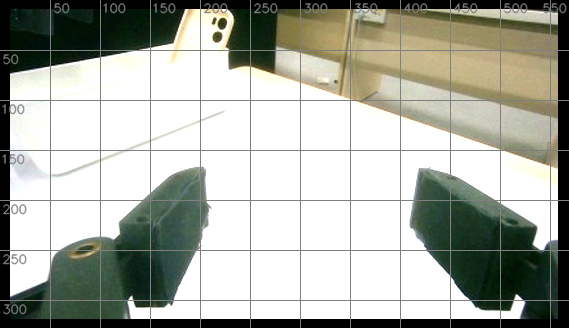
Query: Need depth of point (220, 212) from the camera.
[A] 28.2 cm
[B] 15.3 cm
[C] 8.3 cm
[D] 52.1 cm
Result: A
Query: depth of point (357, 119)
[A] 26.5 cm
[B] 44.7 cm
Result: B
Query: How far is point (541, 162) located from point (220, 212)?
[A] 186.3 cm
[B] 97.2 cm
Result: A
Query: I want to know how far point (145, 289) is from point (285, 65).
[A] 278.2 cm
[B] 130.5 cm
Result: A
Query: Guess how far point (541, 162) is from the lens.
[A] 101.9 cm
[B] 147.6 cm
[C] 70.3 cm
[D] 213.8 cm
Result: B
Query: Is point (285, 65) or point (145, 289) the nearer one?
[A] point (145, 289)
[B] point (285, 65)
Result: A
